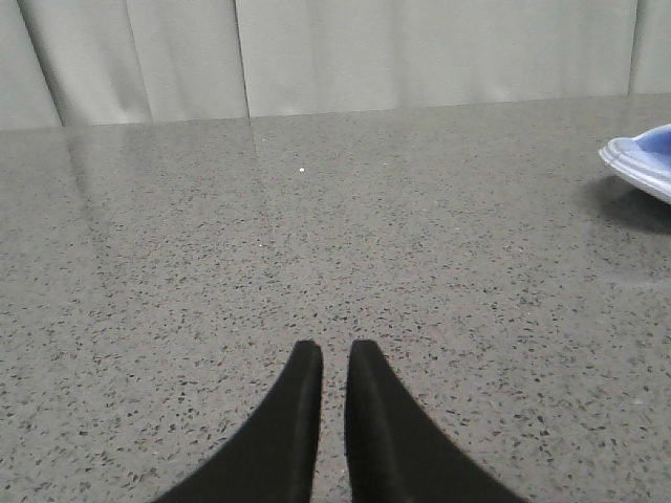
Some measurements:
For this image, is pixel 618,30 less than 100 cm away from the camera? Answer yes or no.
Yes.
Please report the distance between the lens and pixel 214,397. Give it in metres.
0.213 m.
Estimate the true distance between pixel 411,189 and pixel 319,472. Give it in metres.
Around 0.251 m, point to point.
